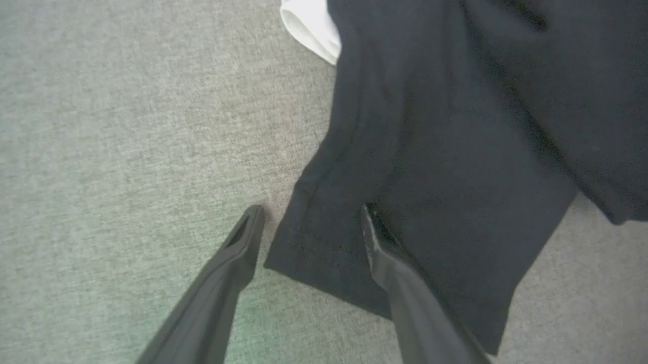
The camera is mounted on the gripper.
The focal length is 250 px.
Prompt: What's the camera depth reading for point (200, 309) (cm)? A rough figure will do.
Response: 6

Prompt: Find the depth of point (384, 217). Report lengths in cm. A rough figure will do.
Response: 10

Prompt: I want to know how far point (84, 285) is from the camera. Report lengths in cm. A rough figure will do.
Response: 10

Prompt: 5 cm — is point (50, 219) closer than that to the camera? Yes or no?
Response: no

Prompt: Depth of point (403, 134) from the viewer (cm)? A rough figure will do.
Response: 10

